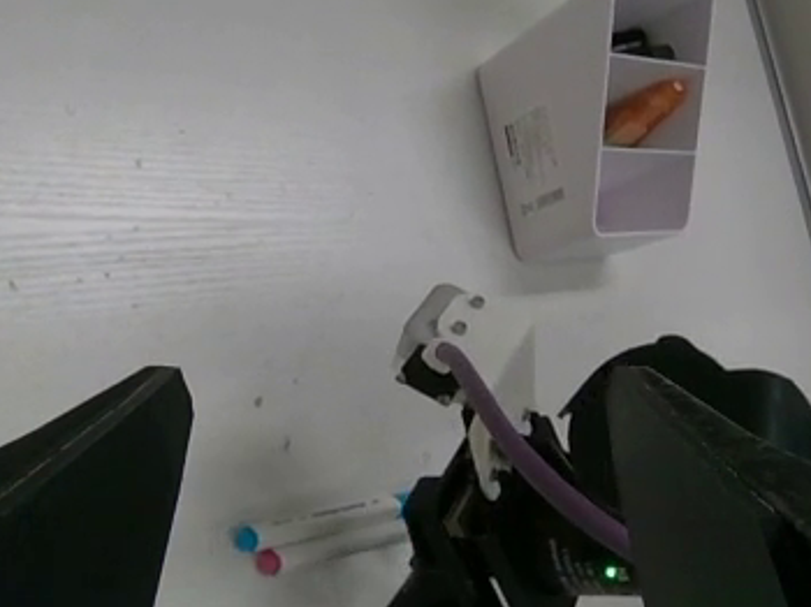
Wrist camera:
### How far away from the fingertips is the box at (x=545, y=158)?
(A) 43 cm (B) 21 cm
(A) 43 cm

